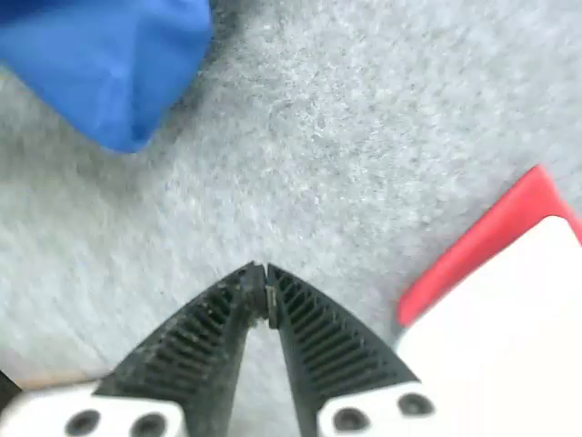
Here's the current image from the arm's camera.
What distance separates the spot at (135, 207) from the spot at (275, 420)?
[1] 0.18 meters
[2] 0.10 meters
1
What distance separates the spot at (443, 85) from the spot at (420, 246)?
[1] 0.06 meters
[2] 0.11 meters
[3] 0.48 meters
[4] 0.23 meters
2
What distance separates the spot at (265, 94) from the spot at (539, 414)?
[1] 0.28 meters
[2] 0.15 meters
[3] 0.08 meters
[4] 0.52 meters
1
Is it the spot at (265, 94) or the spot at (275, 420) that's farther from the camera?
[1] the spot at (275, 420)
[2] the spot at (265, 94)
1
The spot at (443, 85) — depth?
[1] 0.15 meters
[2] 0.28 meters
2
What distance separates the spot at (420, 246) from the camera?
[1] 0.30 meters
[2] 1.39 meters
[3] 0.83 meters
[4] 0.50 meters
1
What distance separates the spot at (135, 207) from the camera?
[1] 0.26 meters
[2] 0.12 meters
1
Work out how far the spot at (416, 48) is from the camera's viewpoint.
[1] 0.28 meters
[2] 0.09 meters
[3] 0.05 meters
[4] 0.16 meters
1
